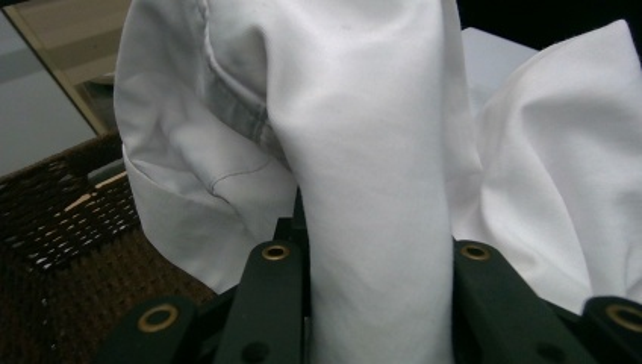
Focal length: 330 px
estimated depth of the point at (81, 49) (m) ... 1.125
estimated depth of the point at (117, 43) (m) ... 1.194
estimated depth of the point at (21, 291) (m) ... 0.287
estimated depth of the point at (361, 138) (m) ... 0.068
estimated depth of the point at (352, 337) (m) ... 0.068
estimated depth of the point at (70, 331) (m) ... 0.301
